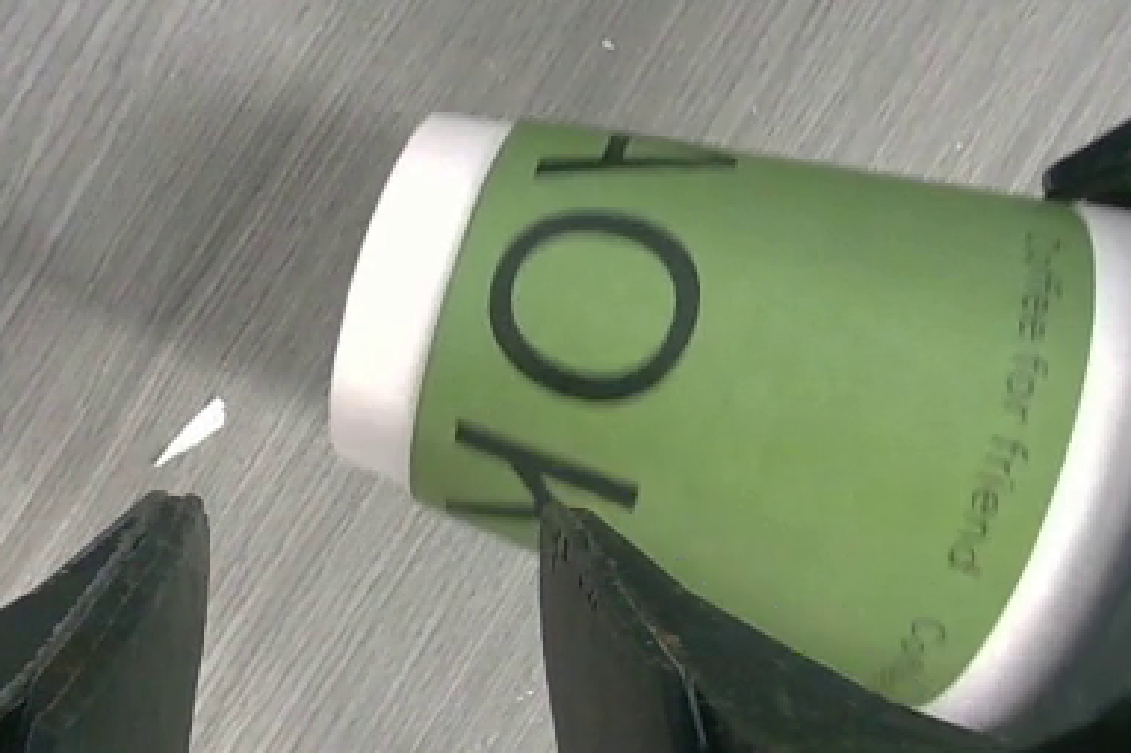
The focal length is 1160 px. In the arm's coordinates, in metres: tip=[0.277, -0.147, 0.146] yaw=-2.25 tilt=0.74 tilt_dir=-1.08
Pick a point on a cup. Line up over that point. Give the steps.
Cup: at (955, 432)
Where the gripper would land: (181, 346)
Offset right in the image ~ 0.066 m
Offset up in the image ~ 0.014 m (measured in the arm's xy plane; from this camera angle, the point appears below the landing spot)
Image right, in the arm's axes = (cos(yaw), sin(yaw)) = (cos(-2.25), sin(-2.25)) = (-0.628, -0.778)
Image up, in the arm's axes = (-sin(yaw), cos(yaw)) = (0.778, -0.628)
Move = offset right * image right + offset up * image up = 0.066 * (-0.628, -0.778) + 0.014 * (0.778, -0.628) = (-0.031, -0.060) m
Target = tip + move = (0.277, -0.147) + (-0.031, -0.060) = (0.246, -0.207) m
Distance to move = sqrt((-0.031)**2 + (-0.060)**2) = 0.068 m
Already lined up (within 0.02 m)? 0.068 >= 0.02, so no
